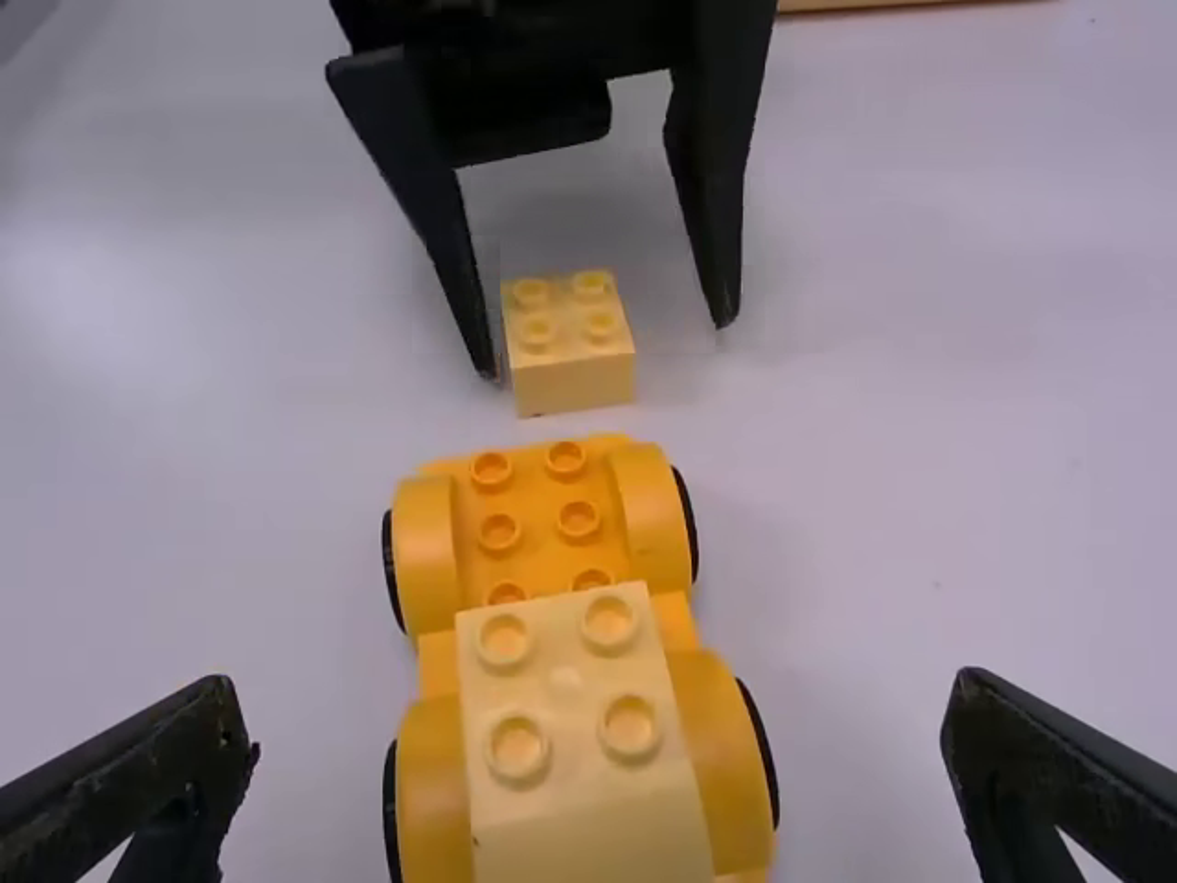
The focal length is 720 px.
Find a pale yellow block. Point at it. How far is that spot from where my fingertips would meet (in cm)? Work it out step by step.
Where the fingertips would meet: at (596, 714), depth ≈ 9.5 cm
Pale yellow block: at (582, 782), depth ≈ 9.8 cm
Ahead = object depth - fingertip depth = 9.8 - 9.5 = 0.3 cm
Right of the fingertips ≈ -0.2 cm
Down from the fingertips ≈ 1.1 cm
Straight-line distance = sqrt(ahead^2 + right^2 + down^2) = sqrt(0.3^2 + (-0.2)^2 + 1.1^2) = 1.2 cm
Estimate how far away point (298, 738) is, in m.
0.141
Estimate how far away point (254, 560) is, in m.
0.168
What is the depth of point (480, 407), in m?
0.195
